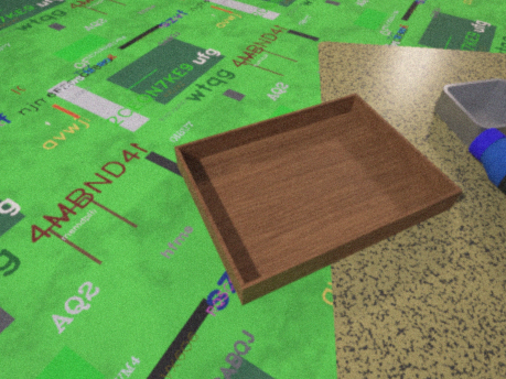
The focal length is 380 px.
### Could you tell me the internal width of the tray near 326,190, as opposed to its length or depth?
about 5 inches

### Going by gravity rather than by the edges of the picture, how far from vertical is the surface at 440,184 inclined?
about 0 deg

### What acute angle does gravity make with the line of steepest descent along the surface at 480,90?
about 0 deg

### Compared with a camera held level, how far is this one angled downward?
about 51 deg

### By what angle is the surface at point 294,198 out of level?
about 0 deg

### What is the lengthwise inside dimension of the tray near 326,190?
about 7 inches

